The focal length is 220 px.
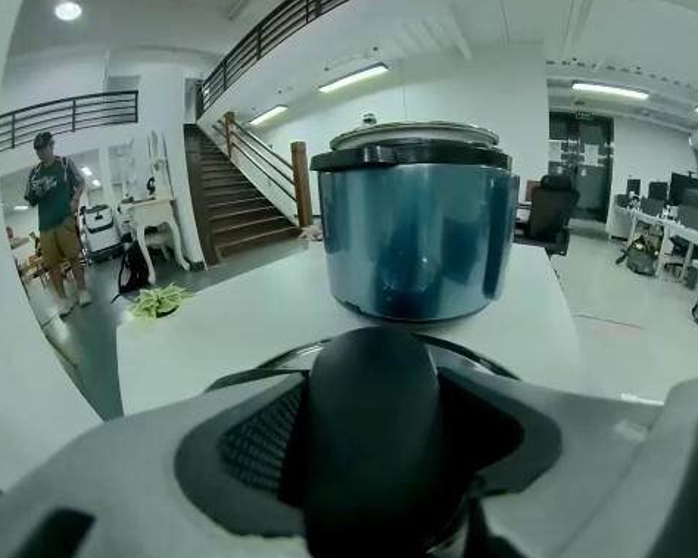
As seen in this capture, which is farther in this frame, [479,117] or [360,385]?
[479,117]

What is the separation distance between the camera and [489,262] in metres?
0.186

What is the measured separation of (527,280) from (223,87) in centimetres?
579.0

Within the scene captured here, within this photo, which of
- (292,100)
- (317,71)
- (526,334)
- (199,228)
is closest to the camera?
(526,334)

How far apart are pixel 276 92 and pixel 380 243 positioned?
15.481ft

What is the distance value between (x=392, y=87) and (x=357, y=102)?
67.3 cm

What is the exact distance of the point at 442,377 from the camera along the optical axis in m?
0.093

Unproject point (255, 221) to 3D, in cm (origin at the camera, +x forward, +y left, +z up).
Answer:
(282.0, 126.2, 76.1)

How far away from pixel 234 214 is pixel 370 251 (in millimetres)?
3121

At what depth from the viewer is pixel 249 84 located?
9.187ft

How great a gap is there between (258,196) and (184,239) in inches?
61.74

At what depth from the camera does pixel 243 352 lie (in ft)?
0.737

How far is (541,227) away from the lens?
1785 mm

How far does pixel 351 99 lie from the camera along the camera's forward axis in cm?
310.4

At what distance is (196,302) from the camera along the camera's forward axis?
32.7cm

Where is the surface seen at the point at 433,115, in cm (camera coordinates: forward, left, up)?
(250.2, -115.5, 227.7)

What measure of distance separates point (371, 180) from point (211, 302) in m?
0.309

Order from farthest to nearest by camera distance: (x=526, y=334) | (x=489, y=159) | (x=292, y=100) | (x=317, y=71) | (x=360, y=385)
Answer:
(x=292, y=100), (x=317, y=71), (x=526, y=334), (x=489, y=159), (x=360, y=385)

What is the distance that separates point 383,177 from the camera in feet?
0.566

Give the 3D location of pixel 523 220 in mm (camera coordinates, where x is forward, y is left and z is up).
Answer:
(2019, -1952, 647)

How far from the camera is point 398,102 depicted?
8.862 ft

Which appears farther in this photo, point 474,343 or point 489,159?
point 474,343
